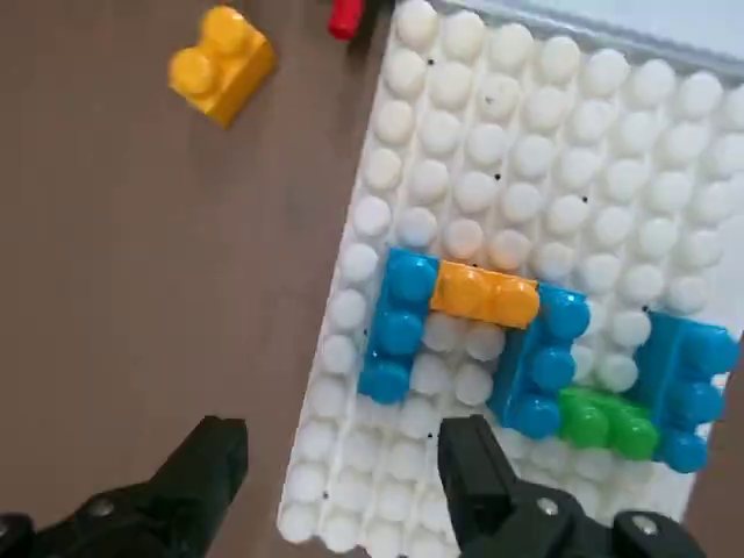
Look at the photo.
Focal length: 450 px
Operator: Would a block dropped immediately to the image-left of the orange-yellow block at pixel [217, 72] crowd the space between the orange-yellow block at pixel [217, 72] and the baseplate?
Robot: no
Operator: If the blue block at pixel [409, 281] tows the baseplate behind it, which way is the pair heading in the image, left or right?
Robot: left
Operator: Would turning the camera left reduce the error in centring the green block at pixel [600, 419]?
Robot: no
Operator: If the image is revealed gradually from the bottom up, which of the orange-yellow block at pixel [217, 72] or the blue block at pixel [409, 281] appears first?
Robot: the blue block
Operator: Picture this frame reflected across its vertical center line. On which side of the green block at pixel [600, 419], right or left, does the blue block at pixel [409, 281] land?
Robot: right
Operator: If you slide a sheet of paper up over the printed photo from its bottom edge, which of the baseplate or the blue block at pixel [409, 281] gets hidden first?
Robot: the blue block
